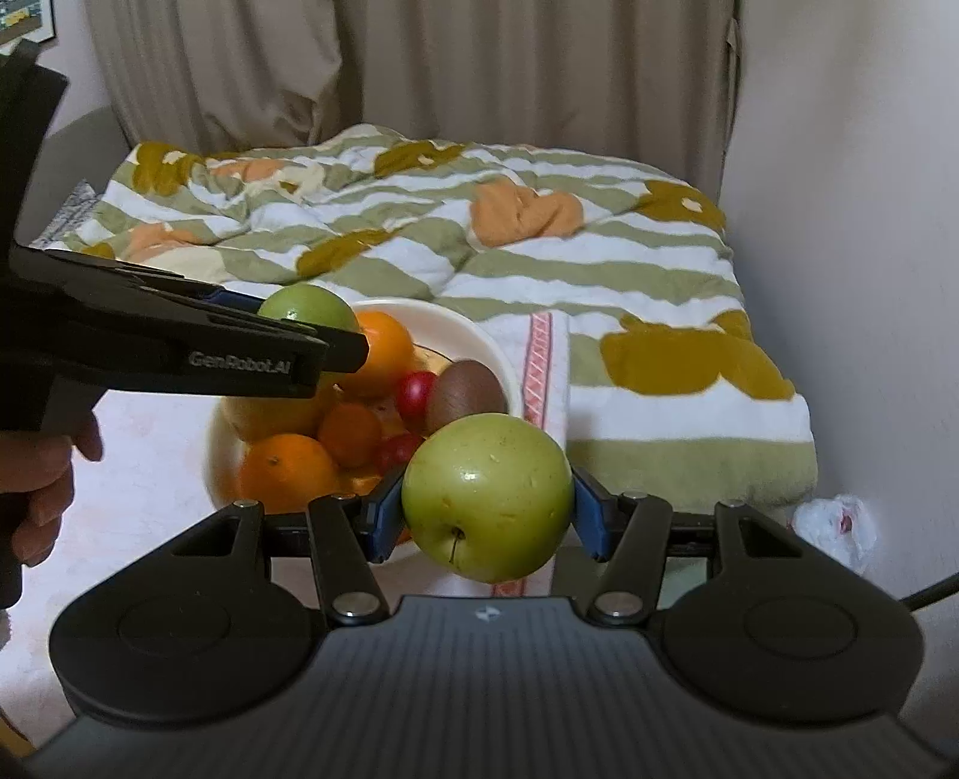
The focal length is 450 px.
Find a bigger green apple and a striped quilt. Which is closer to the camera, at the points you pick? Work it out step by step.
Bigger green apple: pixel (487, 488), depth ≈ 11.0 cm
Striped quilt: pixel (681, 409), depth ≈ 41.1 cm
Compare the depths: 11.0 < 41.1
Closer: bigger green apple
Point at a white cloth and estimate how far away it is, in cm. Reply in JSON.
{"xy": [144, 493], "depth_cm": 24.3}
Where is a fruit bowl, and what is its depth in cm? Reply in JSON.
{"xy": [441, 331], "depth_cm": 31.3}
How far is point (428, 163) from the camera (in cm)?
106.7
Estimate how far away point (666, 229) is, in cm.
79.0
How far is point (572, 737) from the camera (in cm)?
3.4
